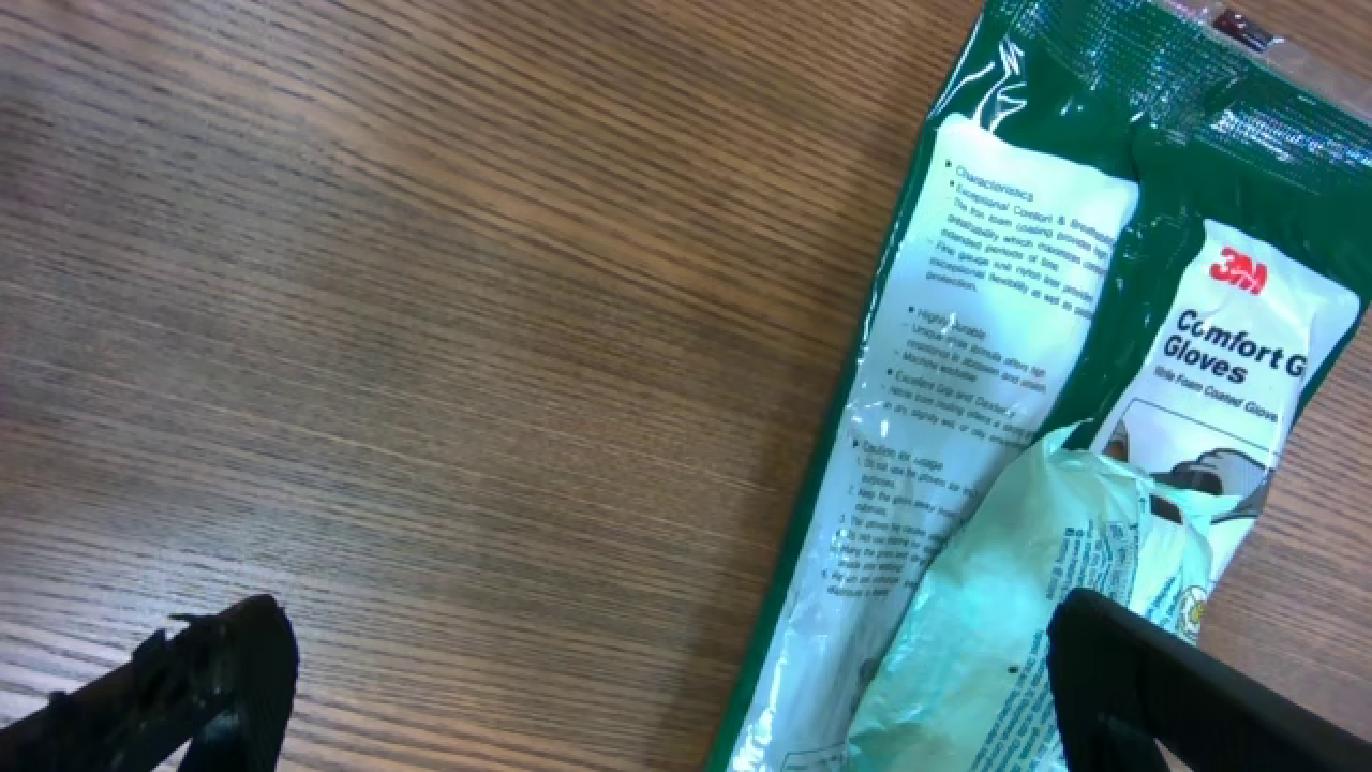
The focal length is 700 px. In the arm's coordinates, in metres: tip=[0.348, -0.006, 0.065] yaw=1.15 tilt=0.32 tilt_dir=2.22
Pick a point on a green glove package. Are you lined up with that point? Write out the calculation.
Green glove package: at (1160, 329)
Spot straight below the gripper: (633, 468)
Gap right in the picture ≈ 0.130 m
Gap up in the picture ≈ 0.036 m
Picture right, in the arm's axes = (cos(yaw), sin(yaw)) = (cos(1.15), sin(1.15)) = (0.408, 0.913)
Picture up, in the arm's axes = (-sin(yaw), cos(yaw)) = (-0.913, 0.408)
Move = gap right × picture right + gap up × picture up = 0.130 × (0.408, 0.913) + 0.036 × (-0.913, 0.408) = (0.020, 0.133) m
Goal = tip + move = (0.348, -0.006) + (0.020, 0.133) = (0.368, 0.127) m
Distance to move = √(0.020² + 0.133²) = 0.134 m
Lined up (within 0.02 m)? 0.134 ≥ 0.02, so no
